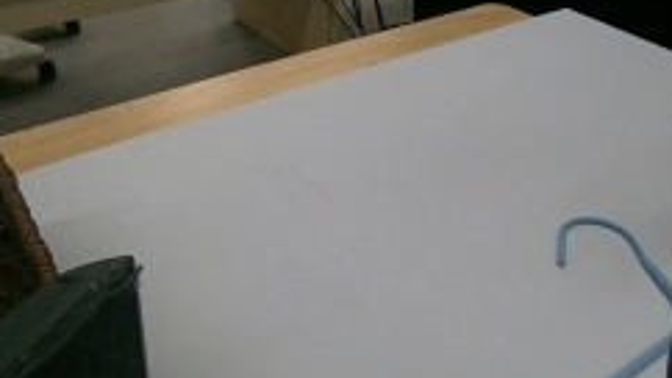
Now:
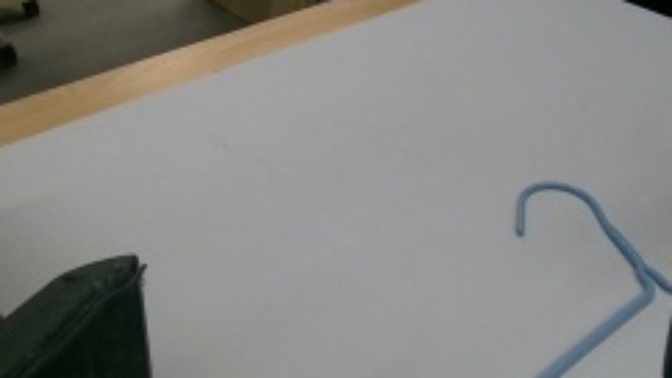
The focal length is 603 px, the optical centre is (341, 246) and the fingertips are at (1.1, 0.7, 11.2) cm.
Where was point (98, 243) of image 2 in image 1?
[159, 252]
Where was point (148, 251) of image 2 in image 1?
[202, 261]
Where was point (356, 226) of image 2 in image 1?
[401, 250]
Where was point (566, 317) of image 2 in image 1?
[607, 346]
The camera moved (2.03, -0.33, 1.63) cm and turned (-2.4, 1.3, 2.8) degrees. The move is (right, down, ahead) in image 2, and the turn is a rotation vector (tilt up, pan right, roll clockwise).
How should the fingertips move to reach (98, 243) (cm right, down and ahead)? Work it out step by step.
Same point in image 1: (159, 252)
Lens distortion: small
Corrected for the turn = (159, 252) rotated by (2.4, -1.3, -2.8) degrees = (144, 236)
Parallax in x = 144 − 98 = 46 px
Pixels from centre = 144 − 341 = -197 px
Depth = (focal length × move right − pixels from centre × move ahead) / parallax = (603 × 2.03 − (-197) × 1.63) / 46 = (1224.09 − (-321.11)) / 46 = 1545.2 / 46 = 33.6 cm
Right of the camera = (x − centre x) × depth / focal length = (98 − 341) × 33.6 / 603 = -13.5 cm
Down from the camera = (y − centre y) × depth / focal length = (243 − 246) × 33.6 / 603 = -0.2 cm
From the fingertips = (right, down, depth) − fingertips = (-13.5, -0.2, 33.6) − (1.1, 0.7, 11.2) = (-14.6, -0.9, 22.4) cm
Between the fingers? no
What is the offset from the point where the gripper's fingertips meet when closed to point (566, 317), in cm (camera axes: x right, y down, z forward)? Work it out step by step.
Same point in image 1: (607, 346)
Lens distortion: small
Corrected for the turn = (607, 346) rotated by (2.4, -1.3, -2.8) degrees = (593, 307)
Parallax in x = 593 − 566 = 27 px
Pixels from centre = 593 − 341 = 252 px
Depth = (focal length × move right − pixels from centre × move ahead) / parallax = (603 × 2.03 − 252 × 1.63) / 27 = (1224.09 − 410.76) / 27 = 813.33 / 27 = 30.1 cm
Right of the camera = (x − centre x) × depth / focal length = (566 − 341) × 30.1 / 603 = 11.2 cm
Down from the camera = (y − centre y) × depth / focal length = (317 − 246) × 30.1 / 603 = 3.5 cm
From the fingertips = (right, down, depth) − fingertips = (11.2, 3.5, 30.1) − (1.1, 0.7, 11.2) = (10.1, 2.8, 18.9) cm
Between the fingers? no
